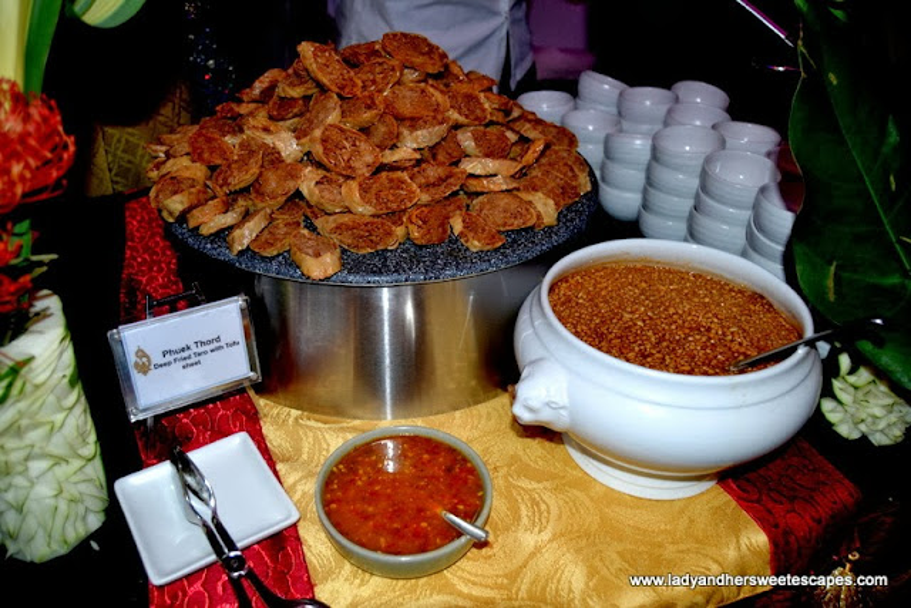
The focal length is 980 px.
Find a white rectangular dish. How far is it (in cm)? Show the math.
Location: (232, 494)
Opposite edges: (131, 533), (276, 479)
Size in pixels = √((276 − 131)² + (533 − 479)²) = 155 px
Actual size ≈ 14.7 cm
Distance = focal length × actual size ÷ size in pixels = 980 × 14.7 ÷ 155 = 92.9 cm
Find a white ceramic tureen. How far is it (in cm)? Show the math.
Location: (661, 405)
Opposite edges: (521, 373), (817, 402)
Size in pixels = √((817 − 521)² + (402 − 373)²) = 297 px
Actual size ≈ 27.1 cm
Distance = focal length × actual size ÷ size in pixels = 980 × 27.1 ÷ 297 = 89.4 cm
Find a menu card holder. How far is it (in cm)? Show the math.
Location: (184, 353)
Opposite edges: (120, 379), (252, 326)
Size in pixels = √((252 − 120)² + (379 − 326)²) = 142 px
Actual size ≈ 14.3 cm
Distance = focal length × actual size ÷ size in pixels = 980 × 14.3 ÷ 142 = 98.7 cm
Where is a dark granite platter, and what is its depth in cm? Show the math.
Location: (406, 254)
Opposite edges: (180, 241), (585, 228)
Size in pixels = √((585 − 180)² + (241 − 228)²) = 405 px
Actual size ≈ 42.7 cm
Distance = focal length × actual size ÷ size in pixels = 980 × 42.7 ÷ 405 = 103.3 cm
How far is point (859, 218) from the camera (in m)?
0.944
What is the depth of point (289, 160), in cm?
111.6
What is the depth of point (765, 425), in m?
0.877
